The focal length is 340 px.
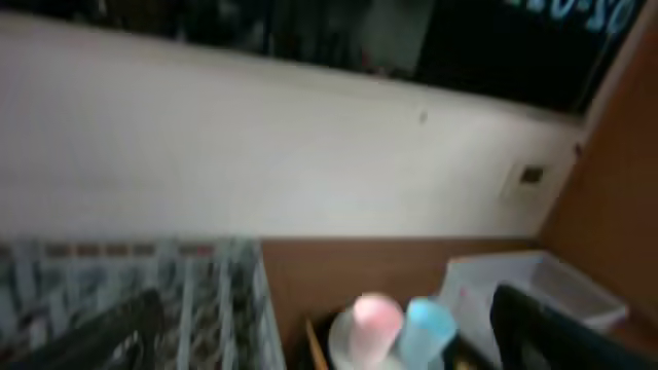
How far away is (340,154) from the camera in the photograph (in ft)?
2.434

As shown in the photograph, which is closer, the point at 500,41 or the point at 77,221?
the point at 77,221

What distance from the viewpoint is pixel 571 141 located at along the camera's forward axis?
0.928 metres

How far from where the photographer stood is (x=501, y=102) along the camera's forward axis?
31.48 inches

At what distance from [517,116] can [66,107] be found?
95.4 cm

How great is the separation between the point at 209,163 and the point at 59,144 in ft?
0.810

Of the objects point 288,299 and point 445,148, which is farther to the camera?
point 445,148

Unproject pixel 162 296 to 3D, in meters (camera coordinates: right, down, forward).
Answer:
(-0.273, 0.181, 0.542)

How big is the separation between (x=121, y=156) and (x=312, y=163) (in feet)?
1.197

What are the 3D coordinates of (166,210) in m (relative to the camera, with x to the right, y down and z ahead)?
(-0.337, 0.050, 0.684)

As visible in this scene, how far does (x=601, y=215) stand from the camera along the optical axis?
0.907 metres

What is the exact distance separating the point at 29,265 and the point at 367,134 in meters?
0.631

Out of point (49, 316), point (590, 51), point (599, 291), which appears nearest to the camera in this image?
point (49, 316)

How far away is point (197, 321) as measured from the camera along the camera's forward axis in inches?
20.04

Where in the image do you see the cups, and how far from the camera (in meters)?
(375, 319), 0.491 meters

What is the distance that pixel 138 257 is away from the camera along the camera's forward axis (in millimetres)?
549

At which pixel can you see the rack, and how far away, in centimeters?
(194,298), 54.6 centimeters

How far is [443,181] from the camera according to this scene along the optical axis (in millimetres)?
863

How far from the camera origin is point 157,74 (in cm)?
56.4
